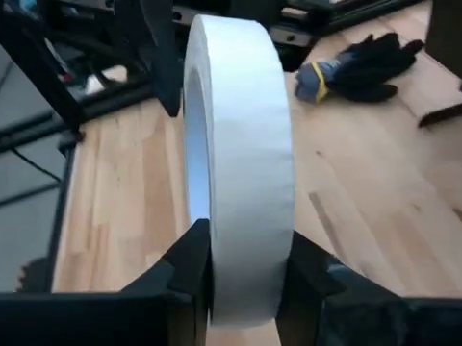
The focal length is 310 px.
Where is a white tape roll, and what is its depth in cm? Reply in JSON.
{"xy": [239, 158], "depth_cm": 6.7}
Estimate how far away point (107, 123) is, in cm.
62.2
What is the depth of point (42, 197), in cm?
186.4
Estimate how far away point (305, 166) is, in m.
0.421
